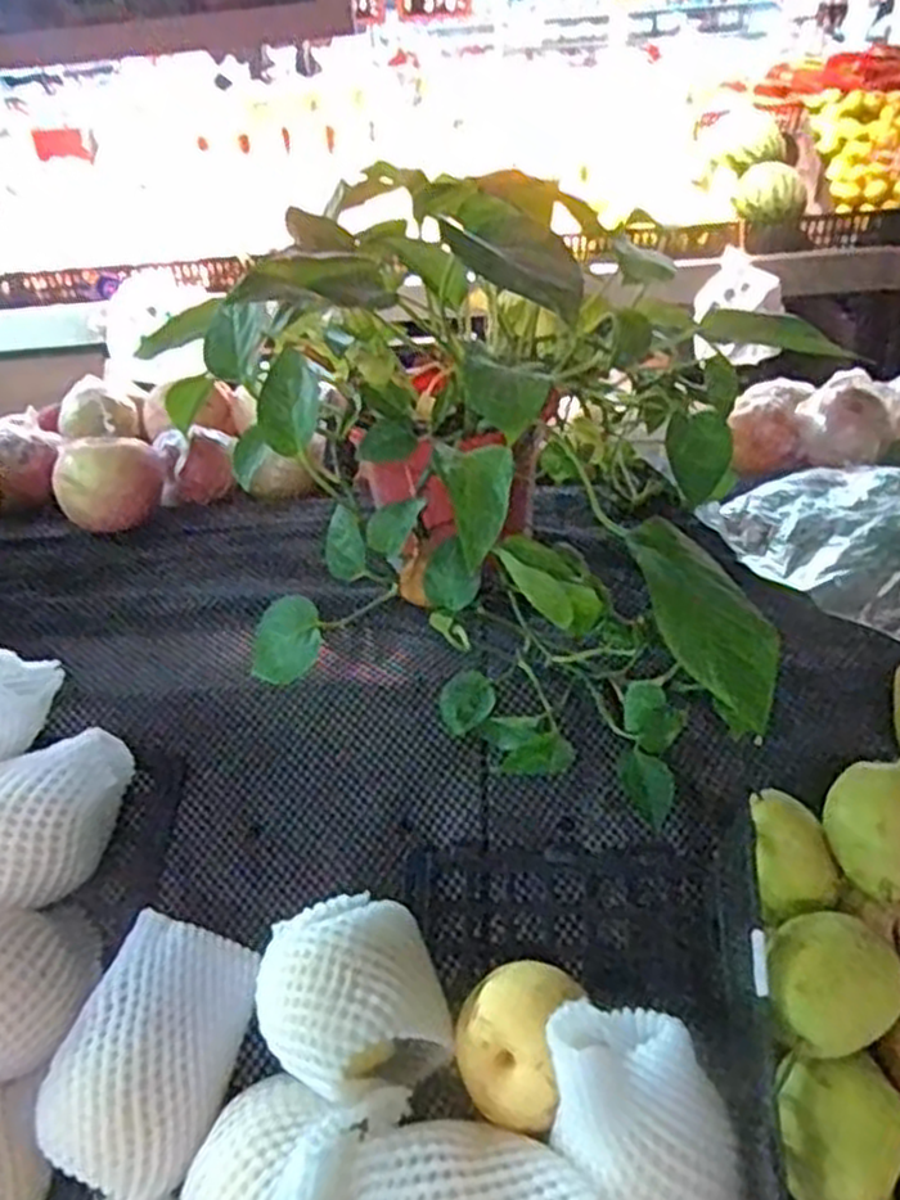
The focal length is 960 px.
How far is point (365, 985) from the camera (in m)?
0.474
